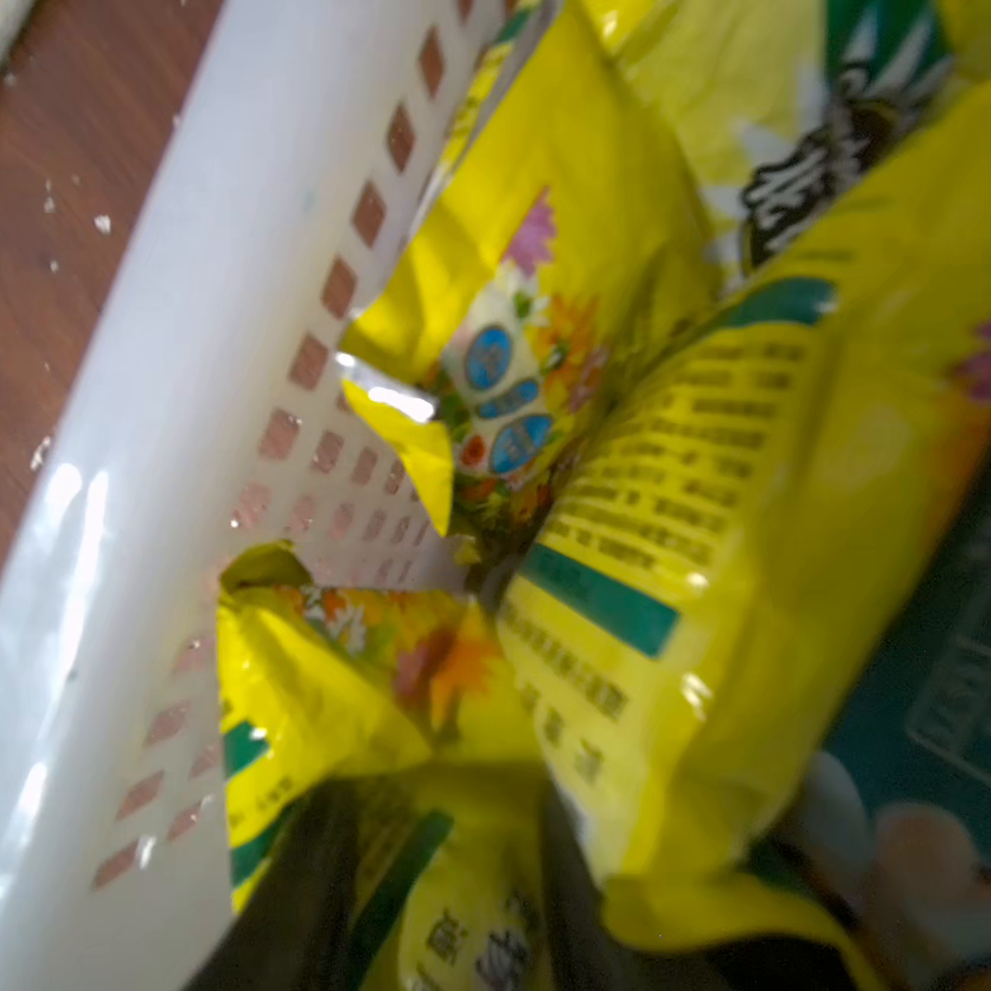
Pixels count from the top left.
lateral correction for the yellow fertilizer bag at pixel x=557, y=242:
right
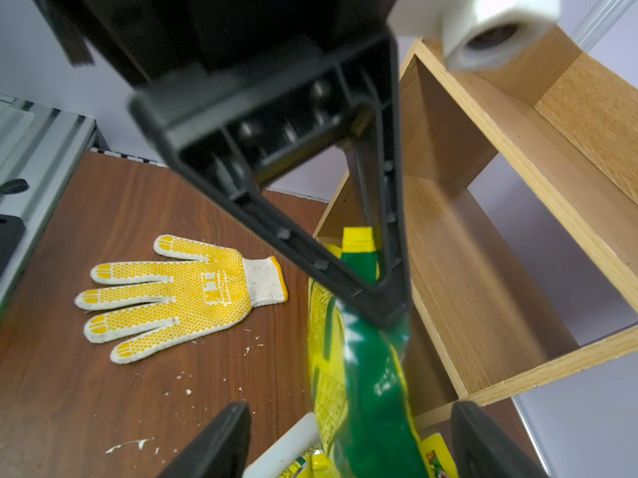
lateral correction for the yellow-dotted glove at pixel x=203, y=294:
left
